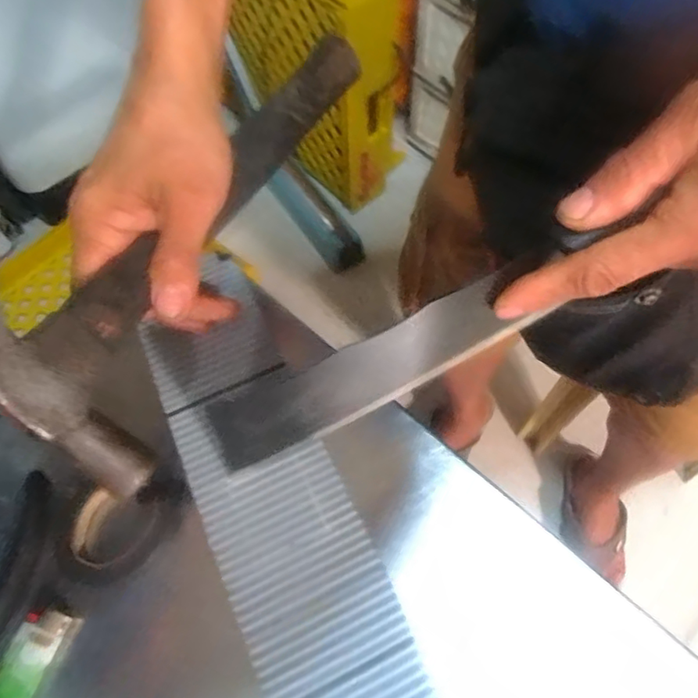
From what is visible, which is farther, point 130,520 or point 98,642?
point 130,520

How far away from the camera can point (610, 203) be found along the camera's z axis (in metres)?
0.221

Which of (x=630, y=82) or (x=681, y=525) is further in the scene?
(x=681, y=525)

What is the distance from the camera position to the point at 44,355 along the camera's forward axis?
0.236 metres

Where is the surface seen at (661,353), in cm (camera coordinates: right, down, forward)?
(21.8, 0.4, 38.9)

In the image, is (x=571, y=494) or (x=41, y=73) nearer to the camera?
(x=571, y=494)

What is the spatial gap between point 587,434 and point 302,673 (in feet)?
3.159

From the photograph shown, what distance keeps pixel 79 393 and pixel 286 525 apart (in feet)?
0.380

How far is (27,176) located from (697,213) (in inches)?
52.69

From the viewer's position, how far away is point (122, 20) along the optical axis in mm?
1237

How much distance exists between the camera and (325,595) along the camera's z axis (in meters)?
0.262

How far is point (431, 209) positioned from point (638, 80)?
27.1 cm

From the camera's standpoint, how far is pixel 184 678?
25.8 centimetres

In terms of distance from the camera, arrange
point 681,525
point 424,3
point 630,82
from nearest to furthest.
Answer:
point 630,82 → point 681,525 → point 424,3

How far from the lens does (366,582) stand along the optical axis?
0.867ft

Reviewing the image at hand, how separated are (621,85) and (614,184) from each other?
13.1 cm

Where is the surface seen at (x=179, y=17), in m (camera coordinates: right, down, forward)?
(-0.082, -0.160, 0.273)

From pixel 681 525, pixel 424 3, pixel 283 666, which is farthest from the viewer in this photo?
pixel 424 3

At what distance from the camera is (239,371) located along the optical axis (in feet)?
1.056

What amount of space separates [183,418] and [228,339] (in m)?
0.054

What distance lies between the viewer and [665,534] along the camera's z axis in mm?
976

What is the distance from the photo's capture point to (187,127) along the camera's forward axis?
27.0cm

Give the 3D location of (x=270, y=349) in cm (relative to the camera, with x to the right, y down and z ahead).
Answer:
(-4.6, 0.1, 32.6)
